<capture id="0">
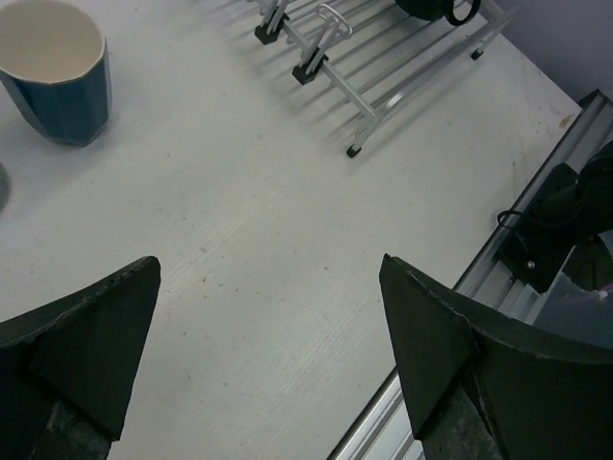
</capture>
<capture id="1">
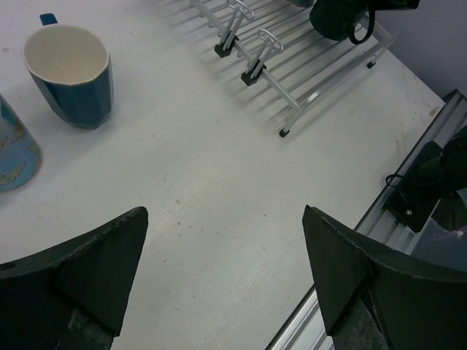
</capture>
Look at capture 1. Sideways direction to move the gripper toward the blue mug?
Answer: Left
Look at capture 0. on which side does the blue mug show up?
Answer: Left
